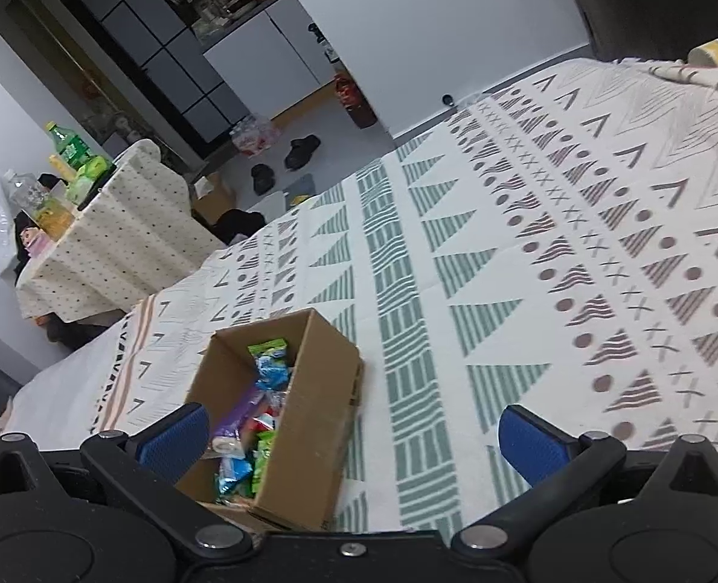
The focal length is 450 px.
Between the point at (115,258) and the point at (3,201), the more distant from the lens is the point at (3,201).
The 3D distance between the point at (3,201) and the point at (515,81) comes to 221.8 cm.
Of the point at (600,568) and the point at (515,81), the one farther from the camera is the point at (515,81).
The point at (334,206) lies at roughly 75.9 cm from the camera.
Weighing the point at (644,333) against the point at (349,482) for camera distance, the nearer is the point at (644,333).
